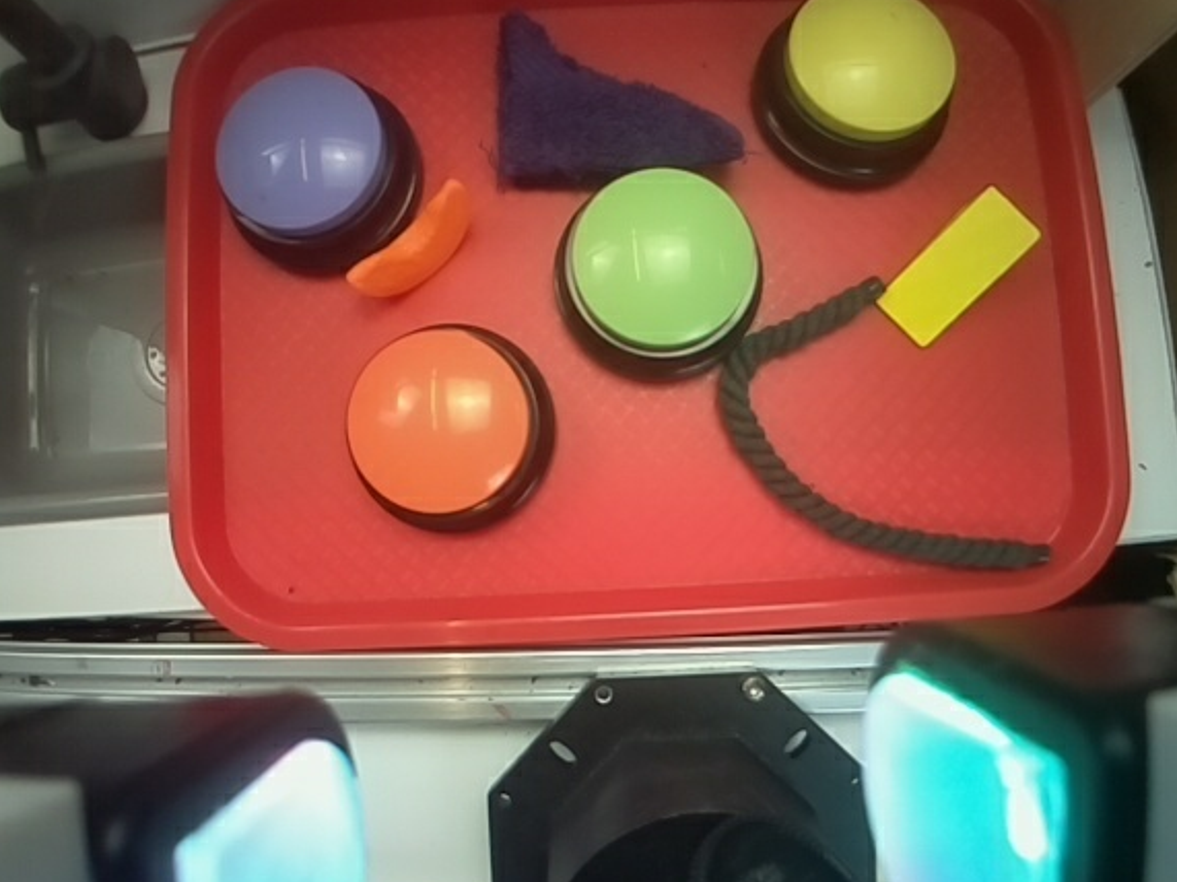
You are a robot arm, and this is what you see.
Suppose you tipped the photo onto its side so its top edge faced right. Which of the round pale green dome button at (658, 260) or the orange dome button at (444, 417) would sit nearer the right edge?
The round pale green dome button.
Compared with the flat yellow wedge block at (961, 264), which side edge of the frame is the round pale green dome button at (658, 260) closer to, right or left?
Left.
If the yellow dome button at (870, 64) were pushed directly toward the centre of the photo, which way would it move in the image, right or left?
Left.
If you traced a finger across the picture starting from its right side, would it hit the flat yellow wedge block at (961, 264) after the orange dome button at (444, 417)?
No.
